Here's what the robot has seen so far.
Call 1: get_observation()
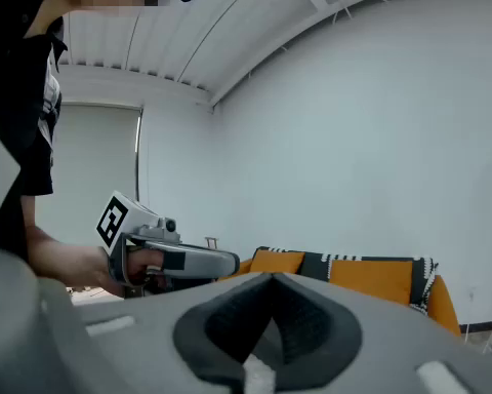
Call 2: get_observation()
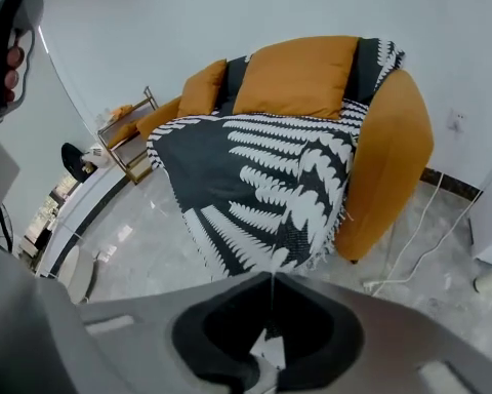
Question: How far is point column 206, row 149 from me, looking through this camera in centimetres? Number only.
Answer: 60

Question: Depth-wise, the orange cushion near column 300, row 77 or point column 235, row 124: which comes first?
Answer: orange cushion near column 300, row 77

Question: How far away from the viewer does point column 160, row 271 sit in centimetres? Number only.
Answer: 74

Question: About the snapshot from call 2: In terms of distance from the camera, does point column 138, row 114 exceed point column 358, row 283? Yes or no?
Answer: yes

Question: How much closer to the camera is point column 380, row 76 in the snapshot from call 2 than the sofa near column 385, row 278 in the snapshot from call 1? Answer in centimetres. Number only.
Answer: 26

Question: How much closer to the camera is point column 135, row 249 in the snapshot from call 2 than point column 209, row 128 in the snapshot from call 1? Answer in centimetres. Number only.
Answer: 140

